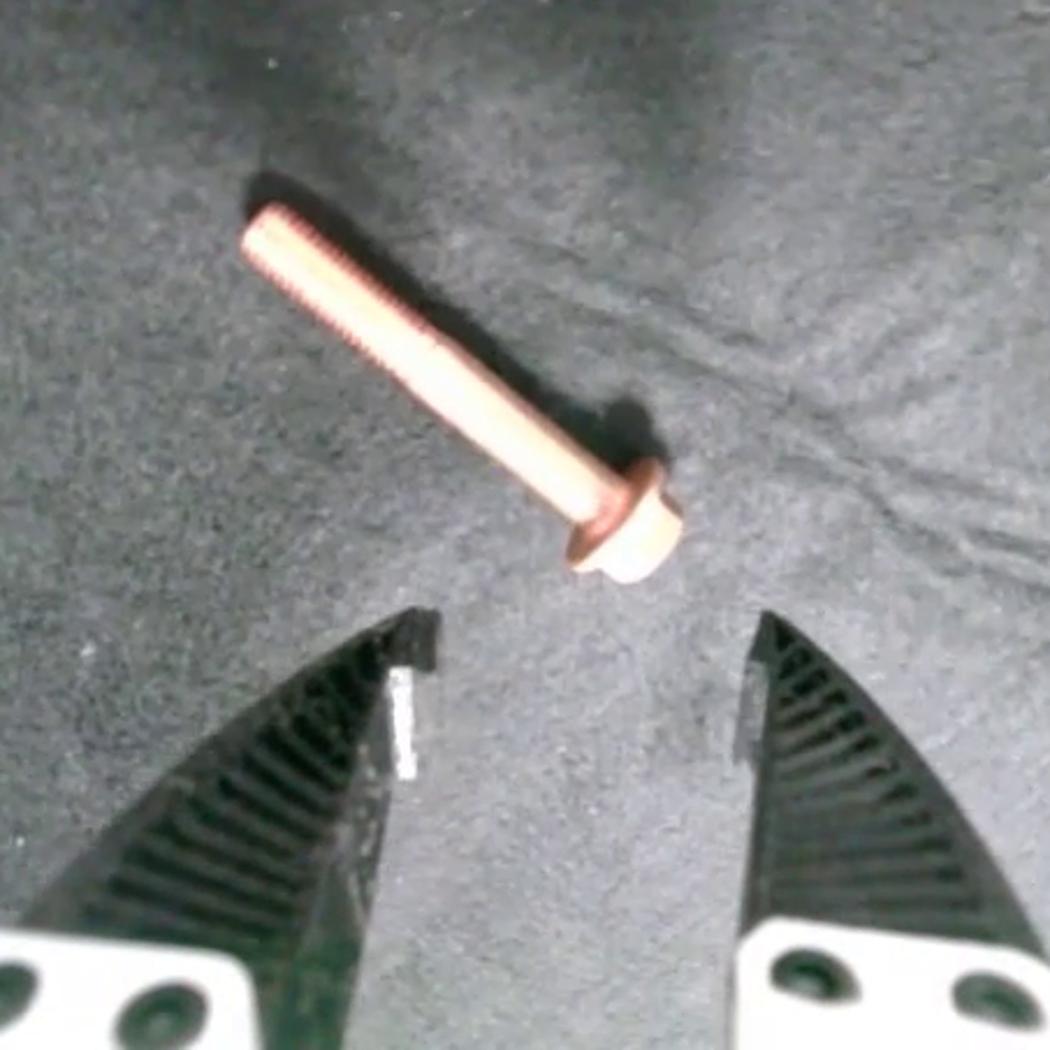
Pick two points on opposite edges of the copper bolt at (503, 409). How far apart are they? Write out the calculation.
Real span ~ 7.9 cm
Endpoints: (285, 204), (664, 560)
Span in pixels = sqrt((664 - 285)**2 + (560 - 204)**2) = 520 px
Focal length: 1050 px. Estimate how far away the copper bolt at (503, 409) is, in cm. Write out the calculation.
Depth = focal length * real span / span in pixels = 1050 * 7.9 / 520 = 16.0 cm
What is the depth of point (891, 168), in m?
0.146
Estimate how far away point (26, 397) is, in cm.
16.8
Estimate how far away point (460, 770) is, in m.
0.202
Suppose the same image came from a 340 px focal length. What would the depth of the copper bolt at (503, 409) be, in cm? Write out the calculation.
Depth = focal length * real span / span in pixels = 340 * 7.9 / 520 = 5.2 cm
